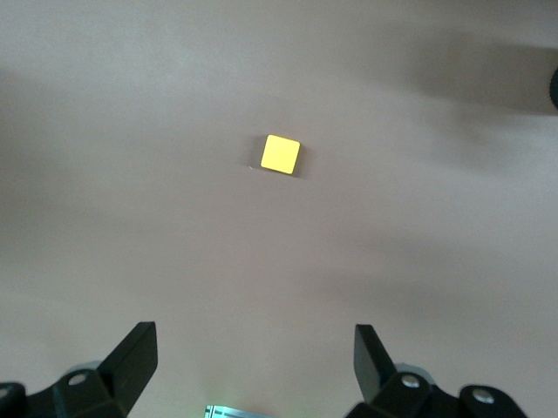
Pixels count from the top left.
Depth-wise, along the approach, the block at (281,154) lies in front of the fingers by 36 cm.
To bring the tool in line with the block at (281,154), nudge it right.
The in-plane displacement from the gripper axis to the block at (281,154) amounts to 1 cm right and 10 cm up.
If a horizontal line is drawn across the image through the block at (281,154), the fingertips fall below it.
